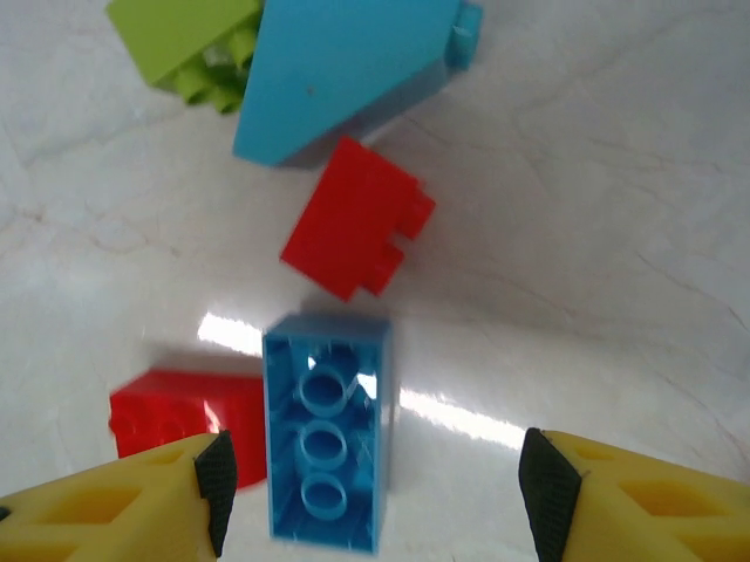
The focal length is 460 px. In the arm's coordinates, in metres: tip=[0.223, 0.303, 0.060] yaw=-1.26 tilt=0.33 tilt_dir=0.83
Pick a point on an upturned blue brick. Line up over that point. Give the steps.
Upturned blue brick: pixel (326, 433)
Going straight down, the gripper lands at: (398, 387)
Error right in the image ≈ -0.019 m
Error up in the image ≈ -0.012 m
Image right, in the arm's axes = (cos(yaw), sin(yaw)) = (cos(-1.26), sin(-1.26)) = (0.306, -0.952)
Image up, in the arm's axes = (-sin(yaw), cos(yaw)) = (0.952, 0.306)
Move = error right × image right + error up × image up = -0.019 × (0.306, -0.952) + (-0.012) × (0.952, 0.306) = (-0.017, 0.014) m
Goal = tip + move = (0.223, 0.303) + (-0.017, 0.014) = (0.206, 0.317) m
Length of the move = √((-0.017)² + 0.014²) = 0.022 m
Lined up before moving (within 0.02 m)? 0.022 ≥ 0.02, so no
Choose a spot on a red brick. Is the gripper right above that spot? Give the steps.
Red brick: pixel (352, 231)
Going straight down, the gripper lands at: (398, 387)
Error right in the image ≈ -0.008 m
Error up in the image ≈ 0.045 m
Image right, in the arm's axes = (cos(yaw), sin(yaw)) = (cos(-1.26), sin(-1.26)) = (0.306, -0.952)
Image up, in the arm's axes = (-sin(yaw), cos(yaw)) = (0.952, 0.306)
Move = error right × image right + error up × image up = -0.008 × (0.306, -0.952) + 0.045 × (0.952, 0.306) = (0.040, 0.021) m
Goal = tip + move = (0.223, 0.303) + (0.040, 0.021) = (0.263, 0.324) m
Length of the move = √(0.040² + 0.021²) = 0.045 m
Lined up (within 0.02 m)? 0.045 ≥ 0.02, so no
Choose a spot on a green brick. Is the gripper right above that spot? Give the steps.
Green brick: pixel (195, 41)
Going straight down, the gripper lands at: (398, 387)
Error right in the image ≈ -0.041 m
Error up in the image ≈ 0.086 m
Image right, in the arm's axes = (cos(yaw), sin(yaw)) = (cos(-1.26), sin(-1.26)) = (0.306, -0.952)
Image up, in the arm's axes = (-sin(yaw), cos(yaw)) = (0.952, 0.306)
Move = error right × image right + error up × image up = -0.041 × (0.306, -0.952) + 0.086 × (0.952, 0.306) = (0.069, 0.065) m
Goal = tip + move = (0.223, 0.303) + (0.069, 0.065) = (0.292, 0.368) m
Length of the move = √(0.069² + 0.065²) = 0.095 m
Lined up (within 0.02 m)? 0.095 ≥ 0.02, so no
